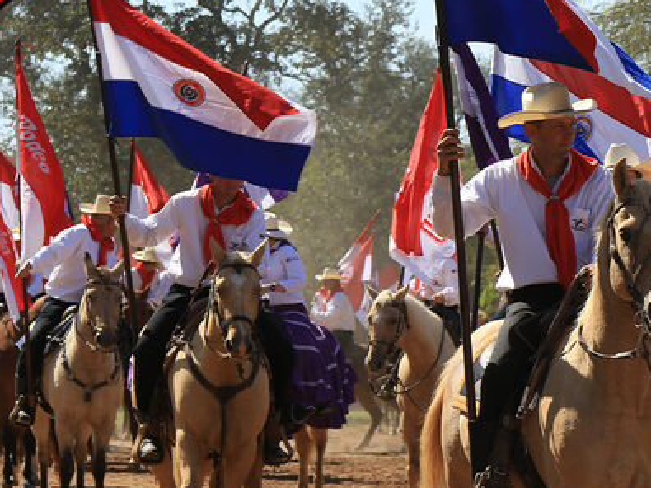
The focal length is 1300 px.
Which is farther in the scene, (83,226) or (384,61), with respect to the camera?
(384,61)

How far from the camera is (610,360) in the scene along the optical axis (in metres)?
6.34

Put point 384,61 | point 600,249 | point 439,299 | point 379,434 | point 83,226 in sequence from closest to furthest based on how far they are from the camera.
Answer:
1. point 600,249
2. point 83,226
3. point 439,299
4. point 379,434
5. point 384,61

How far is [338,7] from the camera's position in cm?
3827

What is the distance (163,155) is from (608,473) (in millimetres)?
28460

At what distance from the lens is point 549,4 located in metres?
7.43

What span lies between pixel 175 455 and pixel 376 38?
49.3 meters

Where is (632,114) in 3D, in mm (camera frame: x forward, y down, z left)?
(8172, -822, -1947)

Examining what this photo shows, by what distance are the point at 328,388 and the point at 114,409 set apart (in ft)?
9.28

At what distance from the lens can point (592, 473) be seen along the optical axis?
6.32m

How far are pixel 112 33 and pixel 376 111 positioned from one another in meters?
49.7

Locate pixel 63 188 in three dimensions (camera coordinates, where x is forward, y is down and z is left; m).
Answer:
(14.57, -0.62, 2.92)

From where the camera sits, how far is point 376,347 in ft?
47.3

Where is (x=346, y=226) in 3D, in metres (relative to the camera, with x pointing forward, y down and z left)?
(57.82, -0.77, -0.96)

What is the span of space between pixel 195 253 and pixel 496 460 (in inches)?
170

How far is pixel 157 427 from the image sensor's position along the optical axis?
10.4 metres

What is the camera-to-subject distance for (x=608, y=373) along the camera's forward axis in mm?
6360

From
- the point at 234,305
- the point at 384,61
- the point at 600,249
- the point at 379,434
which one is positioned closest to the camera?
the point at 600,249

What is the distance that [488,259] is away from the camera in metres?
46.8

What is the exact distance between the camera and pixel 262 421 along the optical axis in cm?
1015

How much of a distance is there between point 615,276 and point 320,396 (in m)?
5.54

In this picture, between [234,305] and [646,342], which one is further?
[234,305]

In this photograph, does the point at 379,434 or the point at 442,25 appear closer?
the point at 442,25
